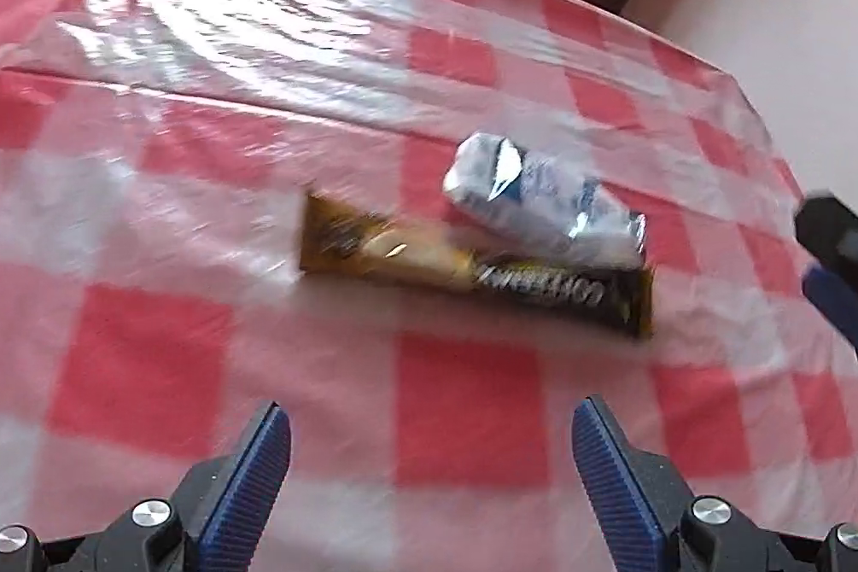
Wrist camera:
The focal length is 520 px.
Prompt: Compute the position of the brown-and-gold coffee sachet relative to the camera in centimeters. Axis convention: x right, y down, z forward.
Response: 1.5, 0.1, 19.2

Prompt: What is the 3D position of the crumpled white-and-blue wrapper relative to the camera, given as x, y, z in centimeters with axes x right, y down, z forward?
Response: 4.6, -3.2, 21.5

